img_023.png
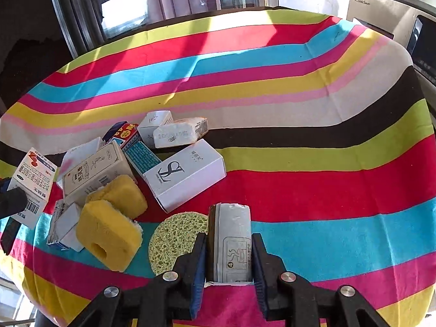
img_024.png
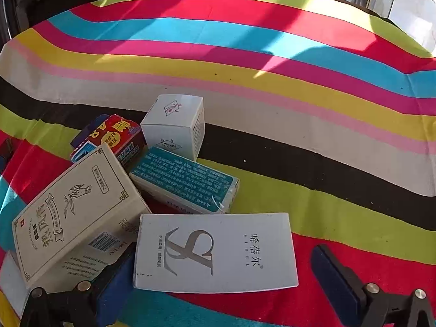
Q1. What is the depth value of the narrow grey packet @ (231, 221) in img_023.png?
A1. 4.3 inches

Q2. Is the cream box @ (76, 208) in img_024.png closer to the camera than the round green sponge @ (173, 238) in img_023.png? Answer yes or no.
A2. Yes

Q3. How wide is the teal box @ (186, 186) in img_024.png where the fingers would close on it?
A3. 1.3 inches

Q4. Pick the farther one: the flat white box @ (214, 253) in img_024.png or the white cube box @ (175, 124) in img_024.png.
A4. The white cube box

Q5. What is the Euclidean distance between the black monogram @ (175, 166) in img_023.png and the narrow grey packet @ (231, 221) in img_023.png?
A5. 4.7 inches

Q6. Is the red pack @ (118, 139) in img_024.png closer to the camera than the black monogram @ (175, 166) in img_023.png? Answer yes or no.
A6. Yes

